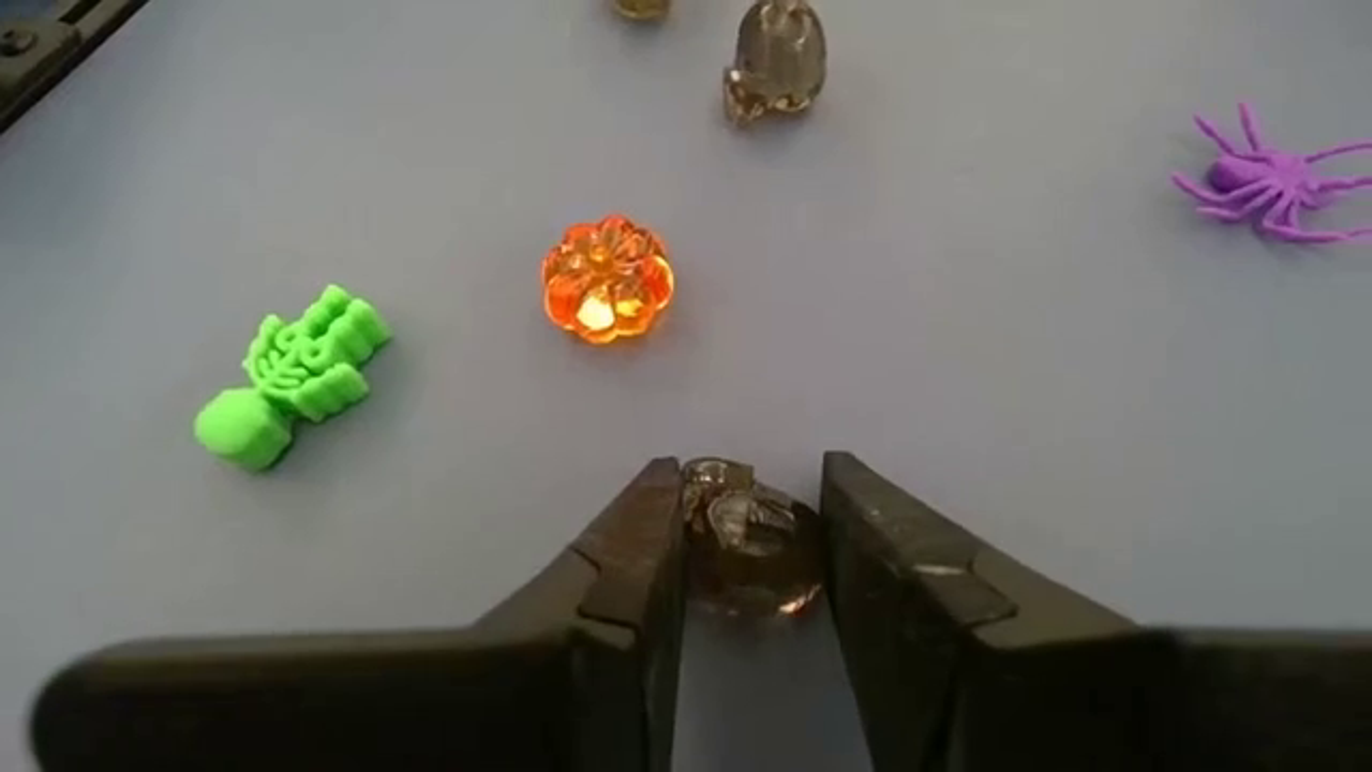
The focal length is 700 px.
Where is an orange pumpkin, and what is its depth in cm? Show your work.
Pixel: (607, 279)
Opposite edges: (543, 295), (670, 265)
Apparent size = √((670 − 543)² + (295 − 265)²) = 130 px
Real size ≈ 2.3 cm
Distance from the camera = focal length × real size / apparent size = 700 × 2.3 / 130 = 12.4 cm
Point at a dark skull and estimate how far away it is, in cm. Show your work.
Pixel: (774, 56)
Opposite edges: (734, 63), (826, 63)
Apparent size = 826 − 734 = 92 px
Real size ≈ 1.9 cm
Distance from the camera = focal length × real size / apparent size = 700 × 1.9 / 92 = 14.5 cm
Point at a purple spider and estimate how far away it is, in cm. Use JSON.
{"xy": [1274, 176], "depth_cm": 12.7}
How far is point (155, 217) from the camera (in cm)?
15.1
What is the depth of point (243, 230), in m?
0.147
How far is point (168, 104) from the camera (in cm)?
16.7
